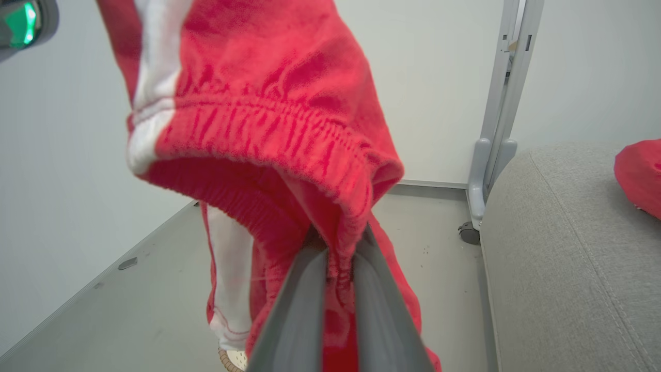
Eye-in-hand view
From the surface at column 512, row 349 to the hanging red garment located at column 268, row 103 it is 44 cm.
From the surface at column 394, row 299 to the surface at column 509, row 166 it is 56 cm.
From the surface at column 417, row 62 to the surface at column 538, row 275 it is 59 cm.
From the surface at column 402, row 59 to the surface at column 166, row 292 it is 93 cm.
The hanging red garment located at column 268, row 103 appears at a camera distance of 7 cm.
